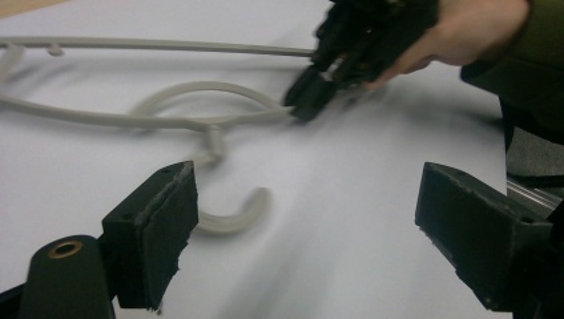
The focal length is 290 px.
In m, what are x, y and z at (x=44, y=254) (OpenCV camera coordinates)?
(-0.050, 0.020, 0.060)

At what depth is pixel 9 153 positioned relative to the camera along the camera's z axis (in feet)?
0.643

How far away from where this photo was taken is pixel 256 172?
224 millimetres

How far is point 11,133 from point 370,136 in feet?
0.944

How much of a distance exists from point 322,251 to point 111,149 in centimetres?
17.0

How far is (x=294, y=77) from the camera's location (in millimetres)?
316

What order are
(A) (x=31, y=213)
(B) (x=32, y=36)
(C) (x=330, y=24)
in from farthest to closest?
(B) (x=32, y=36) → (C) (x=330, y=24) → (A) (x=31, y=213)

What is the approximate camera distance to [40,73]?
0.249 metres

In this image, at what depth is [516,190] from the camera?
1216mm

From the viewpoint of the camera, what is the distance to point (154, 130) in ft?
0.760

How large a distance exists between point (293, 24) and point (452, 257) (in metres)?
0.383

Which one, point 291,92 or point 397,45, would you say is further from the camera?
point 291,92

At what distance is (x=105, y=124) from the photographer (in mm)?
220

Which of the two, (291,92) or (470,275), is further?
(291,92)

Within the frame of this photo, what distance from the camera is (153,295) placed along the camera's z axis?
0.070 m

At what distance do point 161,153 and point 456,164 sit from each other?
0.263m

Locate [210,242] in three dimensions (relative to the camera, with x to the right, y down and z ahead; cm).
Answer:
(-4.5, 5.2, 18.2)

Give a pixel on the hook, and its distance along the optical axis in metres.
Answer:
(229, 217), 0.194 metres
